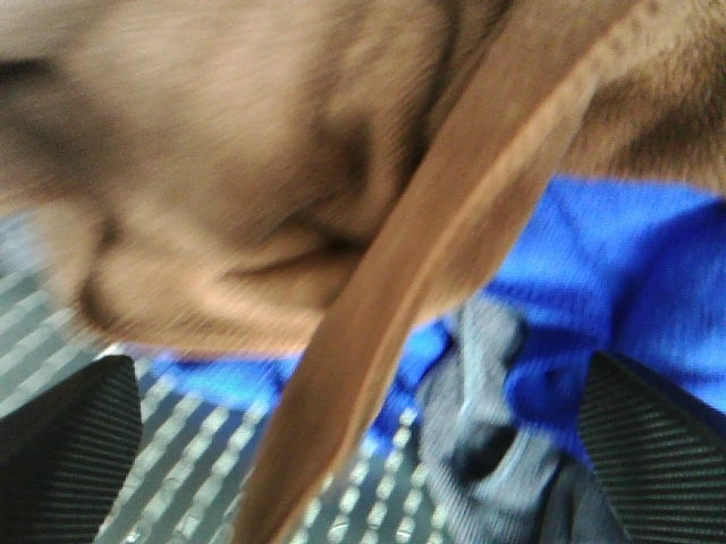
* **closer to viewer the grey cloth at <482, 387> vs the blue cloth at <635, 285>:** blue cloth
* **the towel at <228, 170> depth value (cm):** 15.1
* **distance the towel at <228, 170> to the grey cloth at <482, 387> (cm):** 9.9
